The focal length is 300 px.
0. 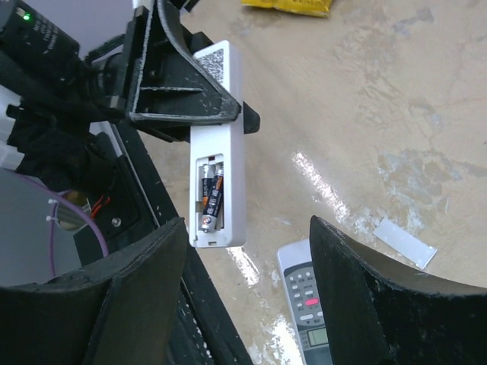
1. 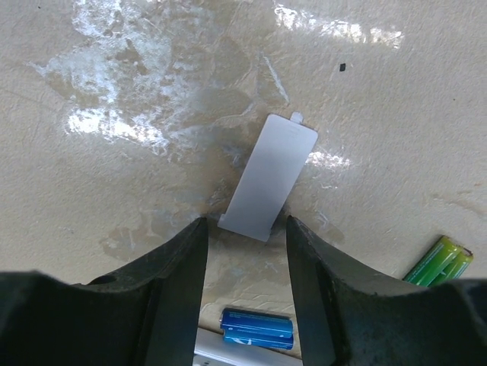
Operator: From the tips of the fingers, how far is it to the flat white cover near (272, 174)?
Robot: around 1.1 in
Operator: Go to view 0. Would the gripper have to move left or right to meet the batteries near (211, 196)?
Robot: left
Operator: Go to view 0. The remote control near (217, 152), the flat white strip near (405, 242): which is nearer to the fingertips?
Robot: the remote control
